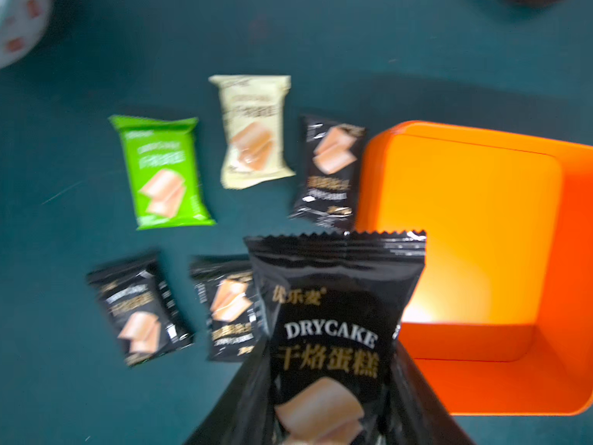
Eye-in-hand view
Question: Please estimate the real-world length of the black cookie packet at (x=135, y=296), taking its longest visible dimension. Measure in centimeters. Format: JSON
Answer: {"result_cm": 7.5}

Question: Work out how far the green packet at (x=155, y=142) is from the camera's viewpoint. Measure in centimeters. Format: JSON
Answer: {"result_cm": 18.5}

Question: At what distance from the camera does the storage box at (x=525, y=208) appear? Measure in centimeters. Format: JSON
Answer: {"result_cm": 22.1}

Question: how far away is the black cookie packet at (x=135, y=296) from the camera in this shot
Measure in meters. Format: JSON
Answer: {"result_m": 0.193}

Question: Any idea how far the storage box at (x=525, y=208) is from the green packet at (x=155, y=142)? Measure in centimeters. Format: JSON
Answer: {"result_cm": 29.7}

